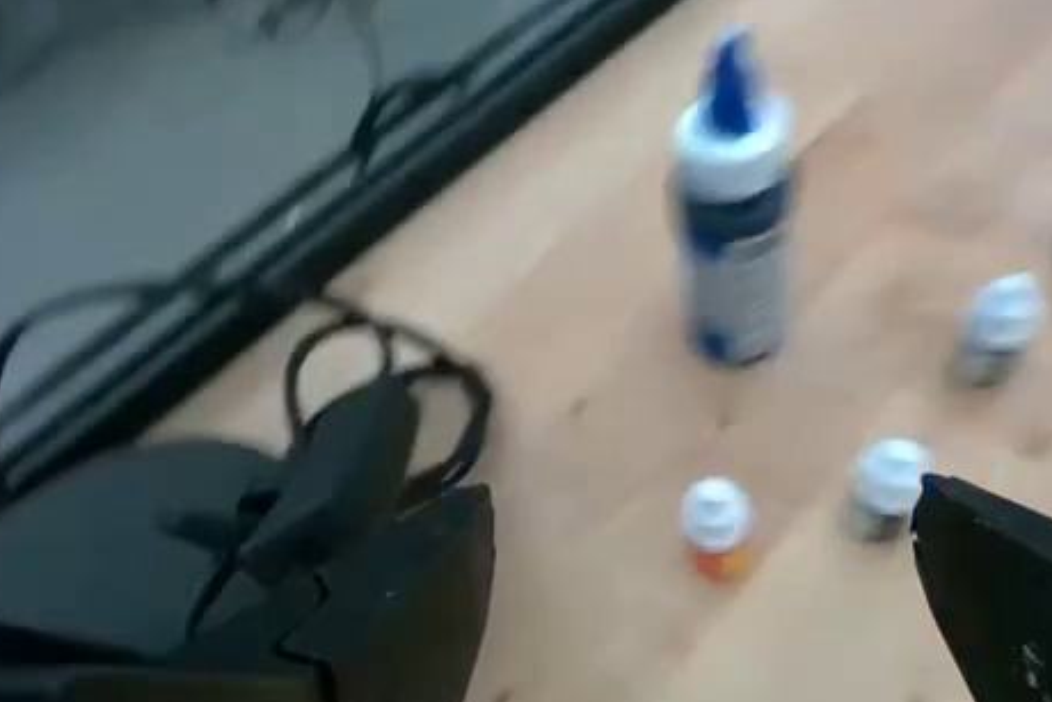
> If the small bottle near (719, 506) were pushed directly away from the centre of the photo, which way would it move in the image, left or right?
right
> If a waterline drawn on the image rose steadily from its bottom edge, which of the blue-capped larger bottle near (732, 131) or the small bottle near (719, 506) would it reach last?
the blue-capped larger bottle
